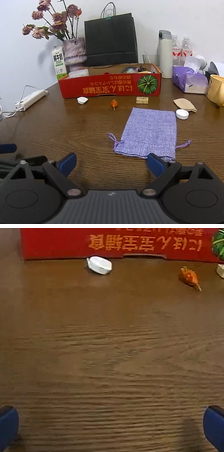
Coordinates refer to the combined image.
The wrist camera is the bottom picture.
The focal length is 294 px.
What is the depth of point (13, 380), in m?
0.19
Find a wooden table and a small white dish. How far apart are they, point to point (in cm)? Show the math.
Wooden table: pixel (74, 349), depth ≈ 21.7 cm
Small white dish: pixel (99, 264), depth ≈ 32.2 cm
Difference in the image plane ≈ 9.1 cm
Depth difference = 32.2 - 21.7 = 10.5 cm
Distance = sqrt(difference in the image plane^2 + depth difference^2) = sqrt(9.1^2 + 10.5^2) = 13.9 cm
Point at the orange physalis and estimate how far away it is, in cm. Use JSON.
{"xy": [190, 278], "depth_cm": 31.6}
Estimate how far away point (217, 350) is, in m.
0.23
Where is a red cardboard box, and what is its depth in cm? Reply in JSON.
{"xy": [133, 235], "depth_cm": 35.2}
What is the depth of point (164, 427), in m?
0.16
